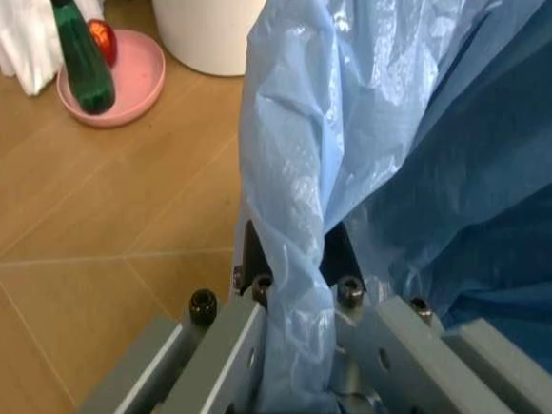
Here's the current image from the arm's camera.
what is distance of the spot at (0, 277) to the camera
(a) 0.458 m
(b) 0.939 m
a

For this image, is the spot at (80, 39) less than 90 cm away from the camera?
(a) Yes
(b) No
a

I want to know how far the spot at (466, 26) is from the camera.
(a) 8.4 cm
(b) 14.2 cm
b

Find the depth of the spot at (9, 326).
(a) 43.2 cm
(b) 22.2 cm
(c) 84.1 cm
a

